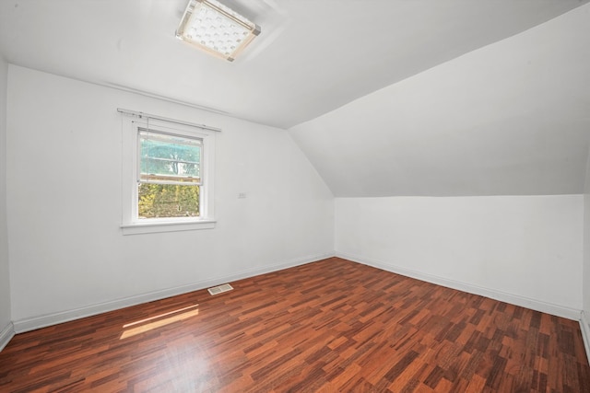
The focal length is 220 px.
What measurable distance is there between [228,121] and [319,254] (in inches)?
123

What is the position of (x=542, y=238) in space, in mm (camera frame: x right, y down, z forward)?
(2955, 506, 2627)

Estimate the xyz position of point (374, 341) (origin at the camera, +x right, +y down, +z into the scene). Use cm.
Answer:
(73, 134, 202)

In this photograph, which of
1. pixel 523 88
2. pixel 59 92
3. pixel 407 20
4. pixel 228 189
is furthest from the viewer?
pixel 228 189

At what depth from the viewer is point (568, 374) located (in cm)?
167

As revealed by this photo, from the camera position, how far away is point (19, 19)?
5.16ft

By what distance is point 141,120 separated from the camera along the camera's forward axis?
2730 millimetres

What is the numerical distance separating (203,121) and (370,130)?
239cm

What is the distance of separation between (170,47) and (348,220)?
405cm

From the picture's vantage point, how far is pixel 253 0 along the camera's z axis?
142 cm

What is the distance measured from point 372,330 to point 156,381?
187 cm

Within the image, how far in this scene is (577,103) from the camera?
1839 millimetres

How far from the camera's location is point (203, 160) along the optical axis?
10.7ft

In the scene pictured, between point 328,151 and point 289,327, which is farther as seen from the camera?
point 328,151

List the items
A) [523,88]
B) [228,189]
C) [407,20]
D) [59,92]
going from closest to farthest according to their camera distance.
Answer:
[407,20] < [523,88] < [59,92] < [228,189]

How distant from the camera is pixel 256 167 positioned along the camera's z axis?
3.75 m

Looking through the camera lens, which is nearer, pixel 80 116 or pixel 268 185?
pixel 80 116

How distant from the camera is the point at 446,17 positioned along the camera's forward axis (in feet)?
5.04

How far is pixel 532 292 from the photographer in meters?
2.66

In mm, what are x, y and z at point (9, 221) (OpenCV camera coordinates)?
(-2730, 238, 2105)

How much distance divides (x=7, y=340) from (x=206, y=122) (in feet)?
9.73

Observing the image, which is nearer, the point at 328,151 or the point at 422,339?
the point at 422,339

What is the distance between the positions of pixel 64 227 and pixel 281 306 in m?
2.52
